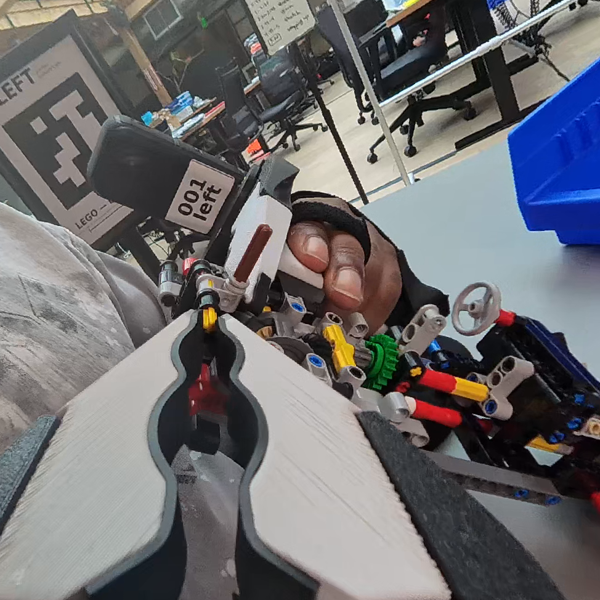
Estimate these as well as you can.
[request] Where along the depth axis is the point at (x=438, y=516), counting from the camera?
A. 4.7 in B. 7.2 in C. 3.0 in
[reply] C.
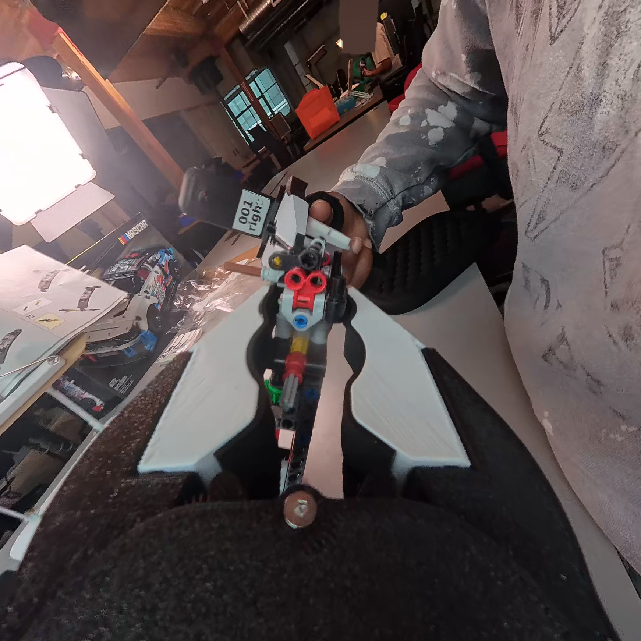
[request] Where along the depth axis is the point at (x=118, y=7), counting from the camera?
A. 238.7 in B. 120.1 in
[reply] B.
